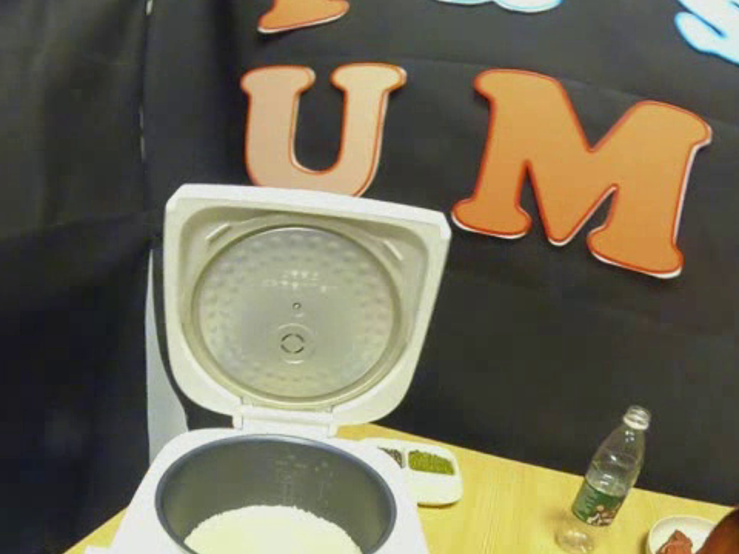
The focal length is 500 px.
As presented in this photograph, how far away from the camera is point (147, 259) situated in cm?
105.0

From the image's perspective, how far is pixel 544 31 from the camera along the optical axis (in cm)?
66.9

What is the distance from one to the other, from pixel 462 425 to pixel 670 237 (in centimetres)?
49.7

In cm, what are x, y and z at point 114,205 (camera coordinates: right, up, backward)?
(-51.7, 19.3, -91.8)

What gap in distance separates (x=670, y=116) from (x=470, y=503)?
71.2cm

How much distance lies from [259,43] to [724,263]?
95.1 cm

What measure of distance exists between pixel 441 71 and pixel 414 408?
26.30 inches

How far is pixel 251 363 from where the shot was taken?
0.47 metres

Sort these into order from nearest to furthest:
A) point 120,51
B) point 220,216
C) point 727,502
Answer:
point 220,216 < point 727,502 < point 120,51

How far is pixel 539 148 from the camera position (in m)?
0.70

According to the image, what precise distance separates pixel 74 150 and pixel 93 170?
0.227 feet

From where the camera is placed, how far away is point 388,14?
0.78 m

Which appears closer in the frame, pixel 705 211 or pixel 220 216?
pixel 220 216

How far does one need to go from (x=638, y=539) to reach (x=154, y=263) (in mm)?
1112

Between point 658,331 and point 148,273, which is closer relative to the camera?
point 658,331

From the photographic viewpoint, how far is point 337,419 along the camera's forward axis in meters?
0.49

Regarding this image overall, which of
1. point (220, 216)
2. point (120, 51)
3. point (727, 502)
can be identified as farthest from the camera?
point (120, 51)

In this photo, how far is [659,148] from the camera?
0.61 metres

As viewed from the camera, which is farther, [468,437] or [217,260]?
[468,437]

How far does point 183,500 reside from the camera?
1.285 ft

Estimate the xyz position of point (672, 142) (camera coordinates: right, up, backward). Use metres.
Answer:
(0.433, 0.252, -0.604)

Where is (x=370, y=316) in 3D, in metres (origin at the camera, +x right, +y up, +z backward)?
(0.001, -0.041, -0.452)

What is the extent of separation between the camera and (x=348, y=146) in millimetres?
853
